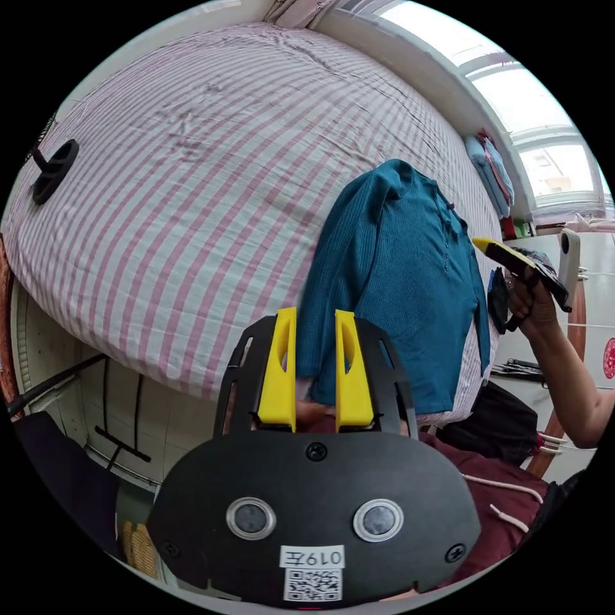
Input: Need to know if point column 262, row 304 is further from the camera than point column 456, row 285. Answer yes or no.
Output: No
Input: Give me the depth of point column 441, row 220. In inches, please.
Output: 16.1in
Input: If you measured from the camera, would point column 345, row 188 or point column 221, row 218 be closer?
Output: Point column 221, row 218
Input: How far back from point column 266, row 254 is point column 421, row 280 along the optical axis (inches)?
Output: 4.4in
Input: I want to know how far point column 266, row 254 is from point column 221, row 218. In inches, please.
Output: 3.4in
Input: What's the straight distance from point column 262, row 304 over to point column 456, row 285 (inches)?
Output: 21.6in
